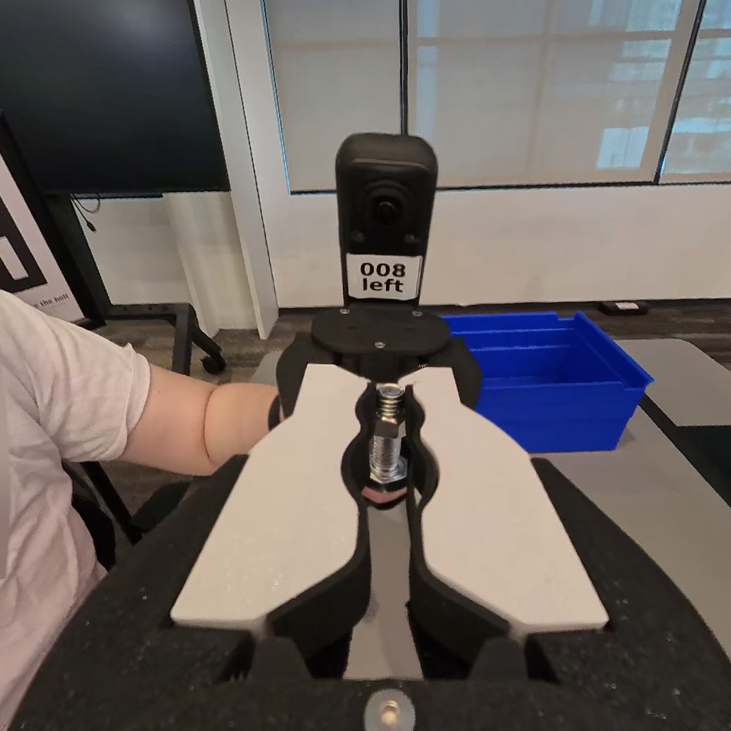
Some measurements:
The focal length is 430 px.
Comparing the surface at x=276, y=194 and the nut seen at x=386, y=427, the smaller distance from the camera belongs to the nut seen at x=386, y=427.
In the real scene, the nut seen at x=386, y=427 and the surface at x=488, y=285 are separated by 3.02 meters, point to point.
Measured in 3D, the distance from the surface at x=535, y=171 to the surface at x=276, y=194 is 1.60 meters.
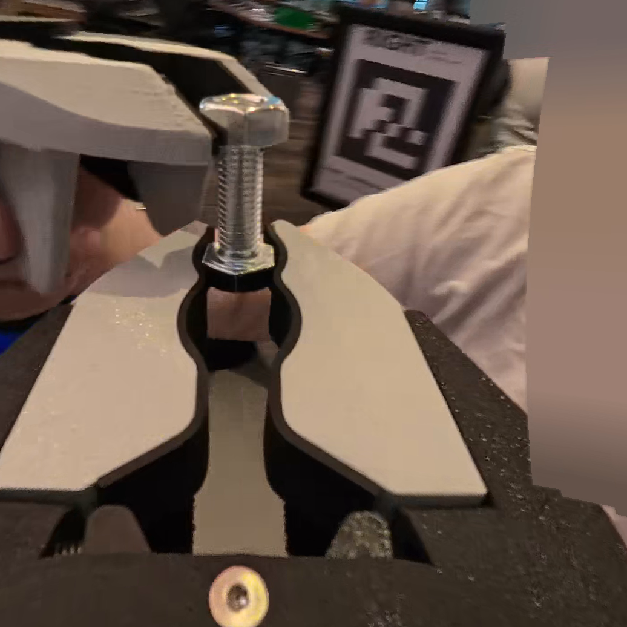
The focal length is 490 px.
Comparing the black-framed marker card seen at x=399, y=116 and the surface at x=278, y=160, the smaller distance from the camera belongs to the black-framed marker card seen at x=399, y=116.
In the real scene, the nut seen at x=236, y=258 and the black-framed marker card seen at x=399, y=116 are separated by 0.67 meters, point to point.
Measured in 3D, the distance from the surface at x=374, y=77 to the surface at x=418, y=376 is 0.71 meters.
